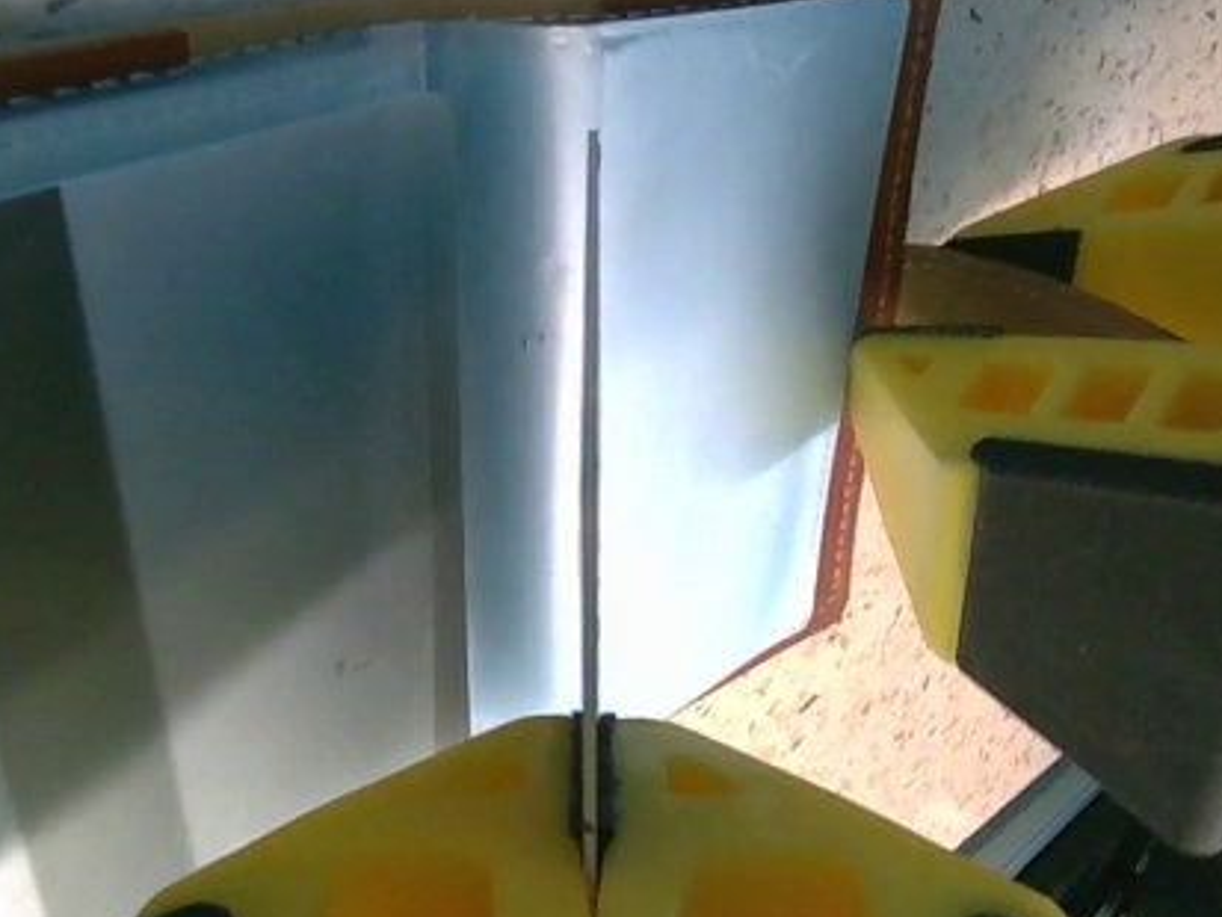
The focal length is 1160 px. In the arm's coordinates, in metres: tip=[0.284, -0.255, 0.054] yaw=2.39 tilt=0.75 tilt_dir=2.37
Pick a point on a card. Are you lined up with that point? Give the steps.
Card: at (593, 424)
Going straight down, the gripper lands at: (344, 570)
Error right in the image ≈ 0.026 m
Error up in the image ≈ 0.010 m
Image right, in the arm's axes = (cos(yaw), sin(yaw)) = (cos(2.39), sin(2.39)) = (-0.731, 0.683)
Image up, in the arm's axes = (-sin(yaw), cos(yaw)) = (-0.683, -0.731)
Move = error right × image right + error up × image up = 0.026 × (-0.731, 0.683) + 0.010 × (-0.683, -0.731) = (-0.026, 0.010) m
New position = tip + move = (0.284, -0.255) + (-0.026, 0.010) = (0.258, -0.245) m
Distance to move = √((-0.026)² + 0.010²) = 0.028 m
Lined up (within 0.02 m)? 0.028 ≥ 0.02, so no
